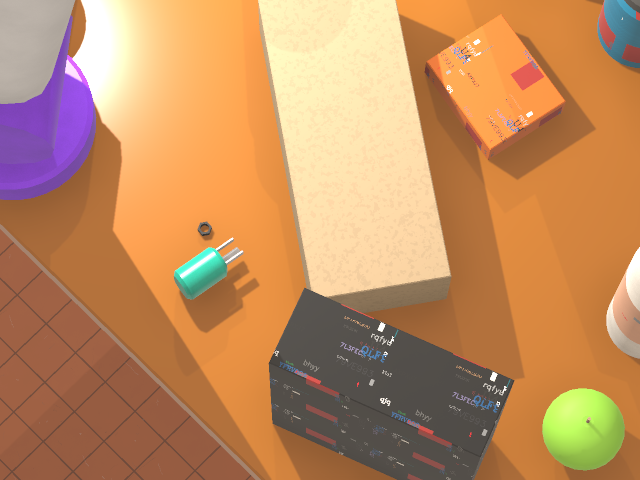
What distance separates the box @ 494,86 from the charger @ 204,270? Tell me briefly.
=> Just about 0.27 m.
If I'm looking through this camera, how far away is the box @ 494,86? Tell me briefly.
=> Somewhere near 1.84 m.
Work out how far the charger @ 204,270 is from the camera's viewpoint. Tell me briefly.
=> 1.79 m.
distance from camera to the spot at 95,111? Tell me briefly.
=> Approximately 1.86 m.
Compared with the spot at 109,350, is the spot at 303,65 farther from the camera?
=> no
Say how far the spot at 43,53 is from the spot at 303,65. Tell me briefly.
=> Best guess: 0.26 m.
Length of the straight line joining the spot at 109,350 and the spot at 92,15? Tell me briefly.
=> Approximately 0.69 m.
